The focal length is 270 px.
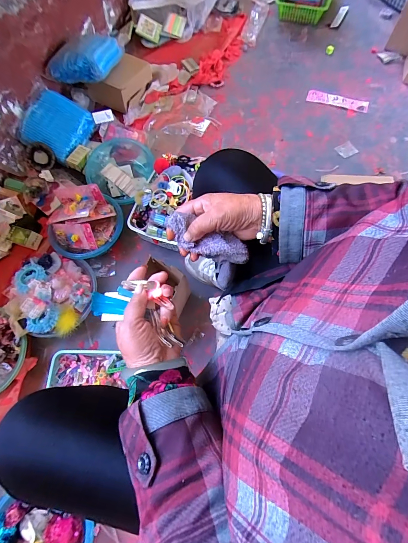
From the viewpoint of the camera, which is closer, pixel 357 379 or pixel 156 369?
pixel 357 379

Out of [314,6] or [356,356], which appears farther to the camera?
[314,6]

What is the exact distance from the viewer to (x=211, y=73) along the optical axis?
1.157 metres

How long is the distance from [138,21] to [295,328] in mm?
1658

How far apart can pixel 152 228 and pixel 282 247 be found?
49.6 cm

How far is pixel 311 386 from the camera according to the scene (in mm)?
166

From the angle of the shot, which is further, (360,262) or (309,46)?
(309,46)

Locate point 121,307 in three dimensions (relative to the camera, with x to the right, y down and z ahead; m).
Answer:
(-0.102, 0.044, 0.336)

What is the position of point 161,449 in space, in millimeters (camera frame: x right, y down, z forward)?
(-40, 167, 255)

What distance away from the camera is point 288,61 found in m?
1.192

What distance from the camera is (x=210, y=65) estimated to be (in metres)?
1.204

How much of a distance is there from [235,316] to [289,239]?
11.8 cm

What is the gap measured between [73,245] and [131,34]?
1.120m

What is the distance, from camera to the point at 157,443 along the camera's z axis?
0.258 meters

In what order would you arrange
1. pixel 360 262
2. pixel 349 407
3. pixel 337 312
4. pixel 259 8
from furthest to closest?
pixel 259 8 → pixel 360 262 → pixel 337 312 → pixel 349 407

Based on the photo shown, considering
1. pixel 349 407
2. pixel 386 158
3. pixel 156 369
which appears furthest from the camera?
pixel 386 158

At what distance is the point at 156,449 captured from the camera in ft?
0.837

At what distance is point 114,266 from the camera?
87.2 centimetres

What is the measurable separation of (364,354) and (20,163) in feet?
3.939

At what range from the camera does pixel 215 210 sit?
1.102ft

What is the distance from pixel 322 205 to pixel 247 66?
120.7 cm

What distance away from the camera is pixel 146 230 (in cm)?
79.0

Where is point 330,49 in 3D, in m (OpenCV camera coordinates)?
(0.547, -0.967, 1.186)
